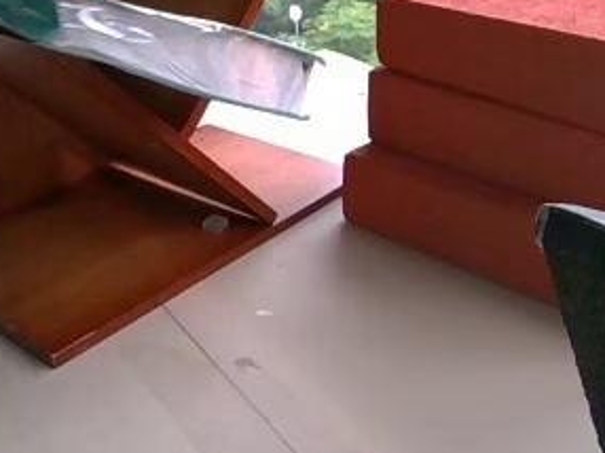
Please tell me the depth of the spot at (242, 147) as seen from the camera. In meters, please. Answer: Close to 0.655 m.
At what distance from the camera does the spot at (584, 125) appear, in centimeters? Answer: 44.5 cm or so.
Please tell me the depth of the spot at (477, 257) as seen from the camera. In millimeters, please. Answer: About 497 mm from the camera.
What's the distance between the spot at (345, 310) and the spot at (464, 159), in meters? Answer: That's roughly 0.113 m.
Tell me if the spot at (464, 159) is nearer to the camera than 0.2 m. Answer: Nope
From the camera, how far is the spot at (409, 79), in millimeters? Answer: It's roughly 517 mm from the lens.
